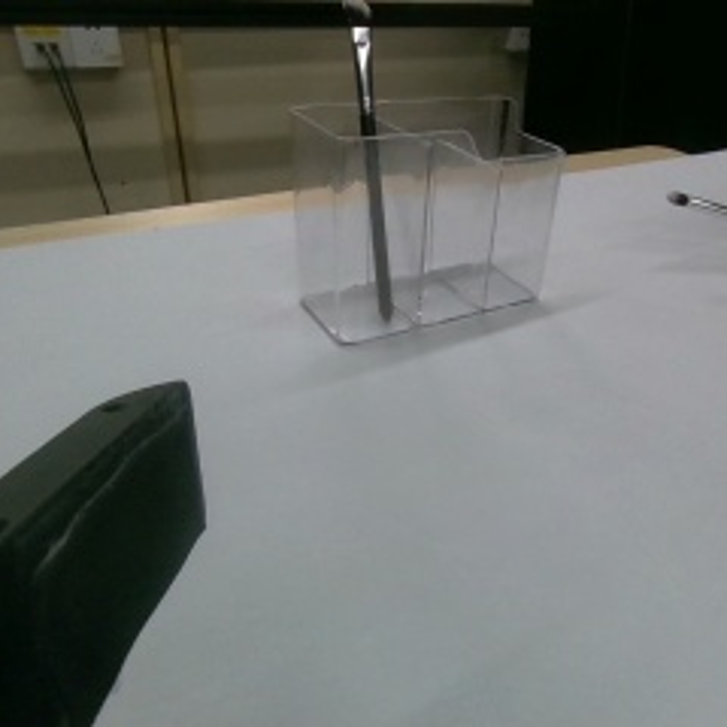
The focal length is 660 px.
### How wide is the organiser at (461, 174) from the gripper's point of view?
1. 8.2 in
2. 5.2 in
2

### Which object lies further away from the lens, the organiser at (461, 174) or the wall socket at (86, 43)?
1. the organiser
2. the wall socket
2

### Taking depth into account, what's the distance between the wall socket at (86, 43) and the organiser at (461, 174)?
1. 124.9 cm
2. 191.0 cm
1

